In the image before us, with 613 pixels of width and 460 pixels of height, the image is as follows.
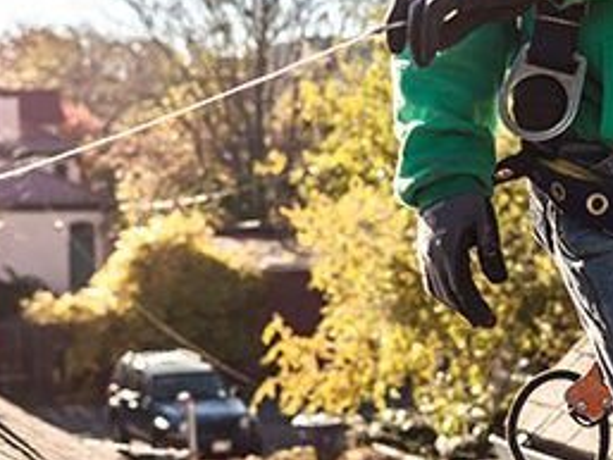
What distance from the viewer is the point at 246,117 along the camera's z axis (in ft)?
120

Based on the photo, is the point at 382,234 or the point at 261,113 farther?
the point at 261,113

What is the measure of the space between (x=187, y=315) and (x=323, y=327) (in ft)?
39.8

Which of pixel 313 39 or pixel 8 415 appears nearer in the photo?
pixel 8 415

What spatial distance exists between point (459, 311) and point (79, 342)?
26.3m

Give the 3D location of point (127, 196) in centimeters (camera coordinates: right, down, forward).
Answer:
(-370, -69, 3814)

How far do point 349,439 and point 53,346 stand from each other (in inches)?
452

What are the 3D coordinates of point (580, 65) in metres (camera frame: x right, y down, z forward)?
(0.30, -0.18, 2.02)

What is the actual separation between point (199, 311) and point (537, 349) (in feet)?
48.5

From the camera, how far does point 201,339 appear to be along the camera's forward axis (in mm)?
27818

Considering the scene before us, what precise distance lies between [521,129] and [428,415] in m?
13.8

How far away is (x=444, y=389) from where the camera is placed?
47.5 ft

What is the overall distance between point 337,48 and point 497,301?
10.9m

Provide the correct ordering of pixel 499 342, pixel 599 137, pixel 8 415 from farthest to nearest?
pixel 499 342, pixel 8 415, pixel 599 137

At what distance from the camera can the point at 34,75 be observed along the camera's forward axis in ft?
160

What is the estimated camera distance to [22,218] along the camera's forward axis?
3641 cm

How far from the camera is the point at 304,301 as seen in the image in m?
30.6

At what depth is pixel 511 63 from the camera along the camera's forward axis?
2225mm

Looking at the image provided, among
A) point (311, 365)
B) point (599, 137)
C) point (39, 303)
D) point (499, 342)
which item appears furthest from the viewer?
point (39, 303)

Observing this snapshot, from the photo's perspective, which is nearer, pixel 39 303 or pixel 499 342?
pixel 499 342

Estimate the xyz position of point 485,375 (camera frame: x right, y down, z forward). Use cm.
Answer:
(136, 111, 1386)

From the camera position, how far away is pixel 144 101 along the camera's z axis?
40438mm

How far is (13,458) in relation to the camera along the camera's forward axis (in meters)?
3.31
